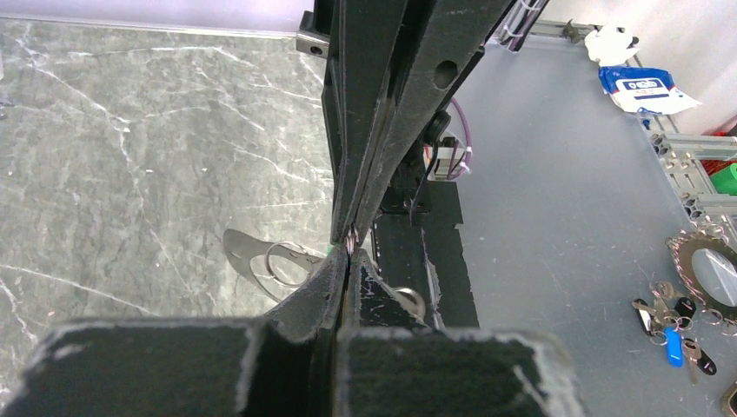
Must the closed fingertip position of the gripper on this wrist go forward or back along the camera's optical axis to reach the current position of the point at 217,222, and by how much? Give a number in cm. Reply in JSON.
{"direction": "forward", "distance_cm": 30.8}

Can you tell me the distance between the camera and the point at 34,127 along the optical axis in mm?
477

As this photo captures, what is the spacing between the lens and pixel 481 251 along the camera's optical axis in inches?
19.42

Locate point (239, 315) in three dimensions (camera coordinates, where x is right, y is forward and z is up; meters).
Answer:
(-0.142, 0.414, -0.116)

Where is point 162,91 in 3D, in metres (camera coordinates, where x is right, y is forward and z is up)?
(-0.294, 0.533, 0.171)

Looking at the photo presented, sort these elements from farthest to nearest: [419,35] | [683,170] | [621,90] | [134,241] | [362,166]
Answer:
[621,90], [683,170], [134,241], [362,166], [419,35]

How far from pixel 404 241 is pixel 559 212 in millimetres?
242

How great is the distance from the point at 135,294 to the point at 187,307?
0.058 metres

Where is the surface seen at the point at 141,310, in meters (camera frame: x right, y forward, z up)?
(-0.244, 0.400, -0.107)

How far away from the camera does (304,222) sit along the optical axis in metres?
0.476

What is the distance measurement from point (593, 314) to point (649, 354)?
8.1 cm

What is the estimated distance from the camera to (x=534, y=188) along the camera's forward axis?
0.555m

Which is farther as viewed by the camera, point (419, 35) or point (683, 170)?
point (683, 170)

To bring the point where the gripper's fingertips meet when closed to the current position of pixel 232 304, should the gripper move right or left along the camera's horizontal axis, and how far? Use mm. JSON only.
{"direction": "left", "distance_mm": 145}

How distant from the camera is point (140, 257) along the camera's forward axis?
1.395ft

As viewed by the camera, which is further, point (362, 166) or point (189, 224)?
point (189, 224)

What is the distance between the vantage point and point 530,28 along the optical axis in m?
0.667

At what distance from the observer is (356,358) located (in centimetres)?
3.3

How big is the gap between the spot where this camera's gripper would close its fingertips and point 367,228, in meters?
0.016

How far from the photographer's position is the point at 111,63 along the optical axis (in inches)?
21.28

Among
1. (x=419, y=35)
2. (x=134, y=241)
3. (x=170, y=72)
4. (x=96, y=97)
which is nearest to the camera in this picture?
(x=419, y=35)

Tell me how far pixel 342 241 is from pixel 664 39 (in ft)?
4.130

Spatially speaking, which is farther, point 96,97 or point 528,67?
point 528,67

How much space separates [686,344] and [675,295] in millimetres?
65

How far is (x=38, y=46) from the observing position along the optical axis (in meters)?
0.534

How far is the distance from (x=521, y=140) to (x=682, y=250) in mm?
277

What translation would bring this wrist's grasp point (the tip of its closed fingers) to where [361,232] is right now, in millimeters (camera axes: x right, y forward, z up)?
(4, 11, 8)
